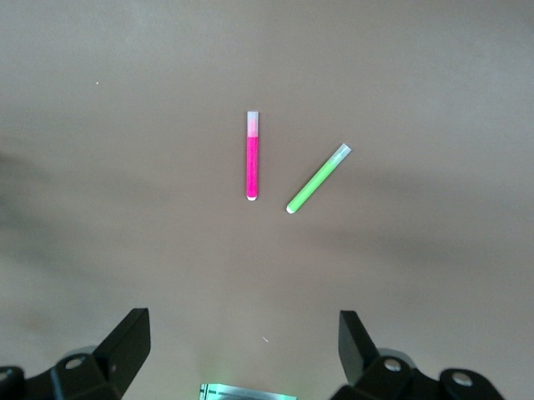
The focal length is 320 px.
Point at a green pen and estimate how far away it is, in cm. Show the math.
Pixel: (344, 150)
Endpoints: (288, 212), (347, 146)
Span in pixels = sqrt((347 - 288)^2 + (212 - 146)^2) = 89 px
Real span: about 13.3 cm
Depth = focal length * real span / span in pixels = 320 * 13.3 / 89 = 47.8 cm
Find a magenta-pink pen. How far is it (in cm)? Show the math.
Pixel: (253, 116)
Endpoints: (252, 111), (252, 200)
Span in pixels = 200 - 111 = 89 px
Real span: about 13.1 cm
Depth = focal length * real span / span in pixels = 320 * 13.1 / 89 = 47.1 cm
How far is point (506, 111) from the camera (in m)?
0.45
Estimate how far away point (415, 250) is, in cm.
52.7
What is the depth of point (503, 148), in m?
0.47
